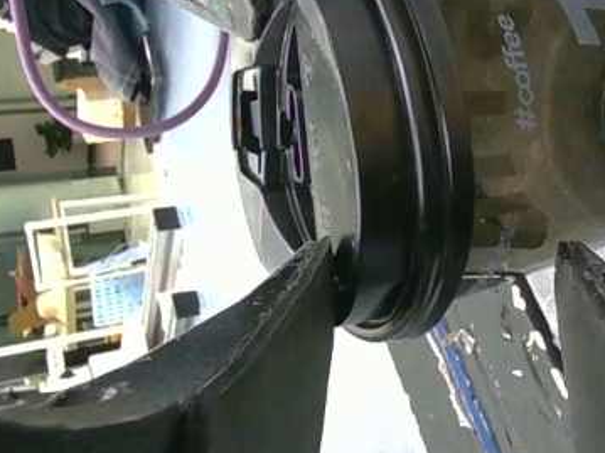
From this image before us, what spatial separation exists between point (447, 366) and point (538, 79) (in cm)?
20.1

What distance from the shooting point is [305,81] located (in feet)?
0.48

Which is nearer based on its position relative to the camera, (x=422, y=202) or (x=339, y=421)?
(x=422, y=202)

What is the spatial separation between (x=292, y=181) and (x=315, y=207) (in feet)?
0.04

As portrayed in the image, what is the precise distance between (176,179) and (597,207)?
720mm

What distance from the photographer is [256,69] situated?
16.2 centimetres

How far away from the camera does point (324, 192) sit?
0.14 m

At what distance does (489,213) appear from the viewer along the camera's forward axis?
0.427 feet

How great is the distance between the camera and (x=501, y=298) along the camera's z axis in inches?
10.70

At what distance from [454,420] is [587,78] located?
0.682 ft

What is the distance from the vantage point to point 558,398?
245 millimetres

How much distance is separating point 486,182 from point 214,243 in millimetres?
583

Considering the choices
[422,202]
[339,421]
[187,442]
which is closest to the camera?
[187,442]

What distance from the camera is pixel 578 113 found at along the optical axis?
13.7 cm

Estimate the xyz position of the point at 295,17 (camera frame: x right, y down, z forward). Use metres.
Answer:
(-0.001, -0.041, 0.144)

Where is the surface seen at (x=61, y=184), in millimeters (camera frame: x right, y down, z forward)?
(-1631, -310, 5532)

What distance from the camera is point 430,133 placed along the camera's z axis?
0.12 metres

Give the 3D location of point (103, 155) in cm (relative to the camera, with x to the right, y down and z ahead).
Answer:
(-153.7, -58.2, 625.0)

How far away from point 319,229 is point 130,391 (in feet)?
0.25

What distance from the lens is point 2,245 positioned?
16.541 feet

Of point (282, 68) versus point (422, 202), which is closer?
point (422, 202)

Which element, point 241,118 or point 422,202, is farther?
point 241,118

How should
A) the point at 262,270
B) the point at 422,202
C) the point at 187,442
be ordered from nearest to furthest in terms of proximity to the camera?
the point at 187,442 < the point at 422,202 < the point at 262,270
